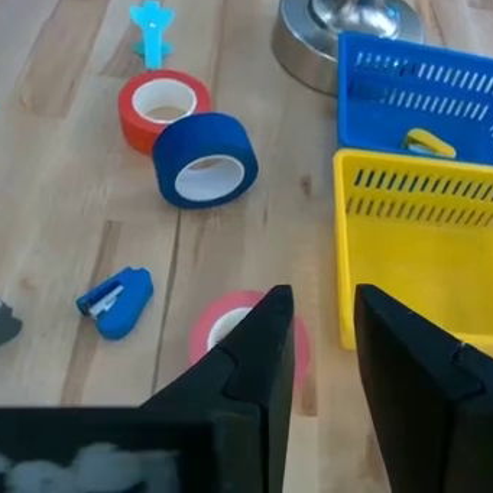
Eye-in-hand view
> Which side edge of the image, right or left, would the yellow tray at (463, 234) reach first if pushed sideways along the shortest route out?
Right
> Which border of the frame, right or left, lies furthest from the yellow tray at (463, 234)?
Left
